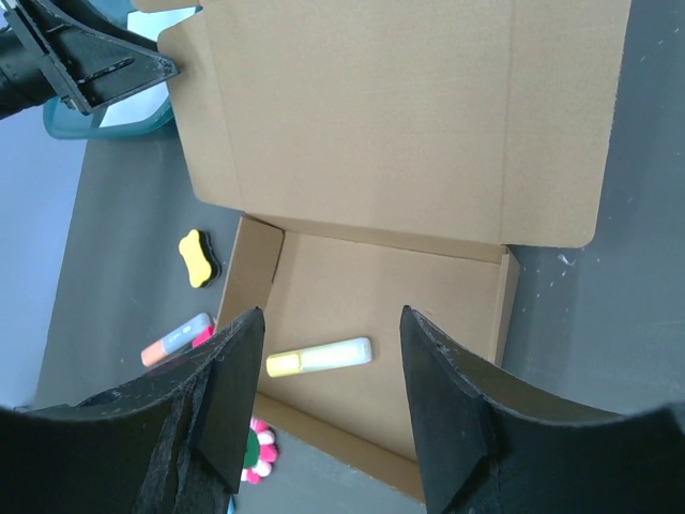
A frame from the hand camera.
Looking at the image, the marker at (188, 331) is positioned relative to the box at (393, 141) in this vertical direction: down.
To line the marker at (188, 331) up with the gripper, the robot's other arm would have to move it in this image to the right.
Carrying the box at (393, 141) to the marker at (188, 331) means a horizontal move to the left in the frame.
The answer for where the marker at (188, 331) is vertically in the image relative to the lid at (441, 118) is down.
toward the marker at (188, 331), the camera-relative depth direction for the box at (393, 141): farther
Judged by distance to the camera, the lid at (441, 118) versus the marker at (188, 331) is closer.
If the marker at (188, 331) were picked up and set down at the lid at (441, 118), it would have traveled across the image to the right.
